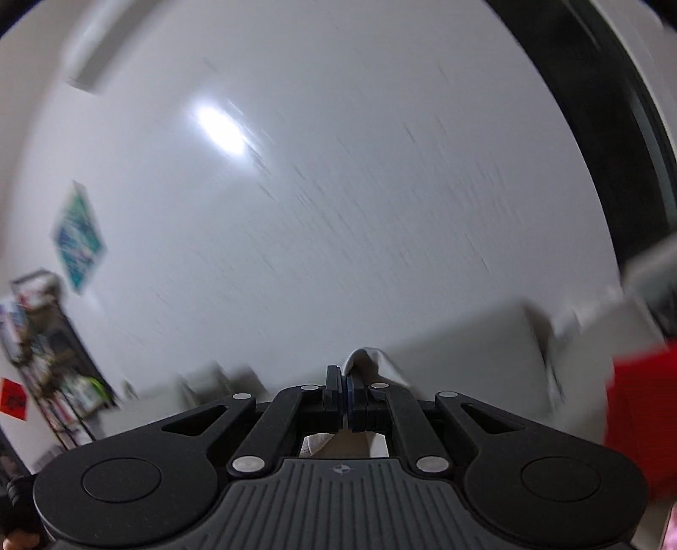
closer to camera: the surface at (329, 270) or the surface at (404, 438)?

Going with the surface at (404, 438).

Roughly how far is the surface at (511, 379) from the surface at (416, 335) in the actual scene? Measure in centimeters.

approx 29.6 cm

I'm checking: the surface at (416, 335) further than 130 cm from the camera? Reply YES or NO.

NO

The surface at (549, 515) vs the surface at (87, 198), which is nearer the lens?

It looks like the surface at (549, 515) is nearer.

